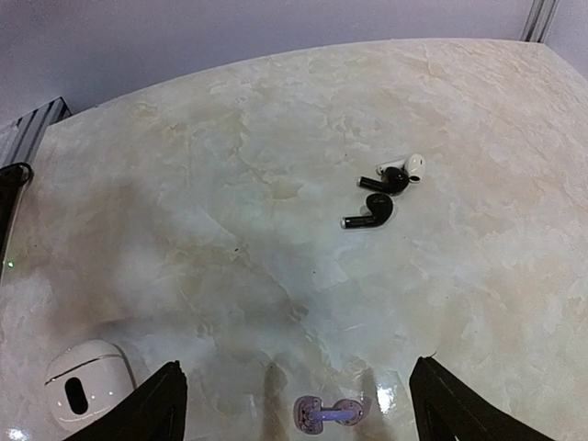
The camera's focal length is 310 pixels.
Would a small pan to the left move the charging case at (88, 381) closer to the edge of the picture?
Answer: No.
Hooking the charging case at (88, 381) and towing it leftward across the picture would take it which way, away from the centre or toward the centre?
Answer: Away from the centre.
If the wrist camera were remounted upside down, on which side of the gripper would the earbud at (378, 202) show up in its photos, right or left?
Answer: Left.
